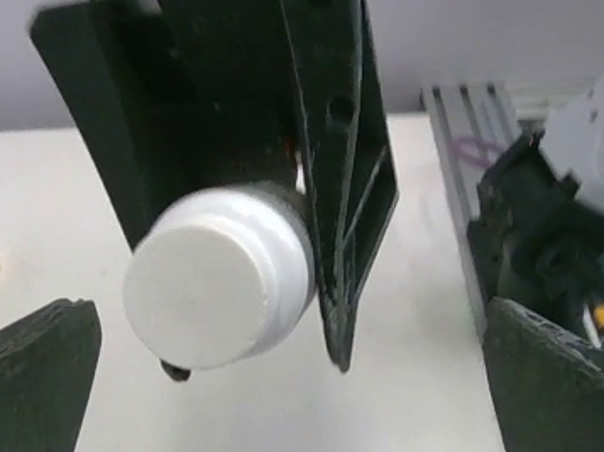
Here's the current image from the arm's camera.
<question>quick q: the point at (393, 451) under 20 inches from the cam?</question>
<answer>yes</answer>
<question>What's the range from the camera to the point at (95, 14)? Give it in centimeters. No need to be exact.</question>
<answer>The camera sees the point at (95, 14) at a depth of 20 centimeters.</answer>
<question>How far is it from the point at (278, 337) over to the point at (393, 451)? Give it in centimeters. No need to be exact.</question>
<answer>A straight line from the point at (278, 337) to the point at (393, 451) would be 29 centimeters long.</answer>
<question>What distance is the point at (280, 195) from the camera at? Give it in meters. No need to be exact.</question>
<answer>Relative to the camera, the point at (280, 195) sits at a depth of 0.21 meters.</answer>
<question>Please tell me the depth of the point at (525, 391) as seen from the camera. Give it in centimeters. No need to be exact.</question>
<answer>Along the camera's viewing axis, the point at (525, 391) is 12 centimeters out.</answer>
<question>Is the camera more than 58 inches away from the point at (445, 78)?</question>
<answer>no</answer>
